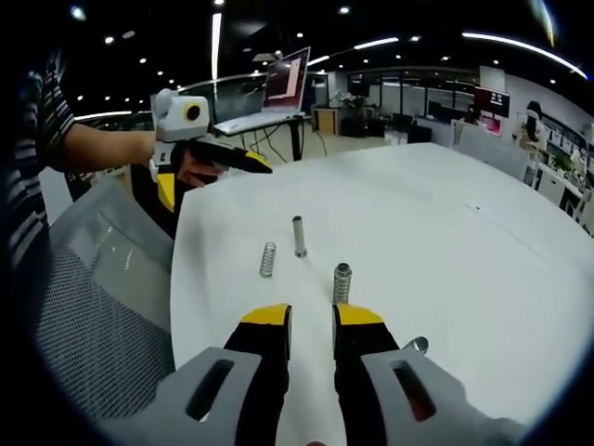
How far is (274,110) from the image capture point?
27.16 inches

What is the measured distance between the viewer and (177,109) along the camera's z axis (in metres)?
0.172

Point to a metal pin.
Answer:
(415, 345)

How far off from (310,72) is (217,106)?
2.706 m

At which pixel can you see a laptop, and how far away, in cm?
(286, 83), 59.1 cm

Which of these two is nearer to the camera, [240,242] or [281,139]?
[240,242]

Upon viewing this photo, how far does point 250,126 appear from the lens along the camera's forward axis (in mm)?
515

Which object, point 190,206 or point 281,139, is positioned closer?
point 190,206

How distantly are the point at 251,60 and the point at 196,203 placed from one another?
5470 mm

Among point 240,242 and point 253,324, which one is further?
point 240,242

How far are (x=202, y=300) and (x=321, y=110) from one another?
496.9 cm

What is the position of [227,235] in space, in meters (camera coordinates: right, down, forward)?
(-0.128, 0.024, 0.312)

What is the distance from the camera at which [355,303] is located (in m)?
0.192

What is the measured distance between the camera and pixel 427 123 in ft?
10.770

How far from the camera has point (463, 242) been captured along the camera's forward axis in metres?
0.244

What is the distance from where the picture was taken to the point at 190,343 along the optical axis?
0.501ft

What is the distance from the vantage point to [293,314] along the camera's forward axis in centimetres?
18.7

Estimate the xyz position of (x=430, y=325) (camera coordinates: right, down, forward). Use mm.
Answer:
(129, 108, 151)

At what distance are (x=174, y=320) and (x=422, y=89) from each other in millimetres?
5288
